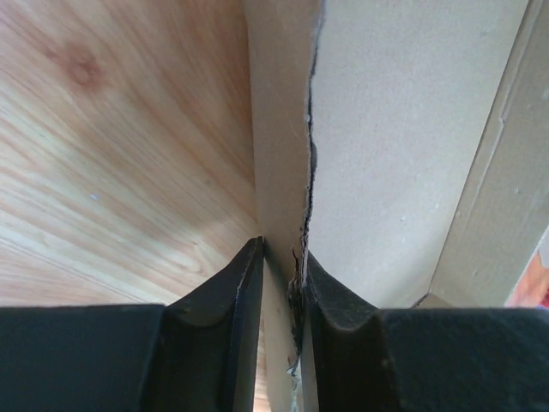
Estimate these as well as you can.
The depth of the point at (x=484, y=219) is 10.3 in.
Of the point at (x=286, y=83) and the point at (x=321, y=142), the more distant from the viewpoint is the point at (x=321, y=142).
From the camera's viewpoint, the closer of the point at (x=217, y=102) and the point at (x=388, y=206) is the point at (x=217, y=102).
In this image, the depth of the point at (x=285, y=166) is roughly 4.5 in.
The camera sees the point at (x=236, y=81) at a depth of 5.0 in.
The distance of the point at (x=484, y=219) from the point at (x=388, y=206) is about 4.2 in.
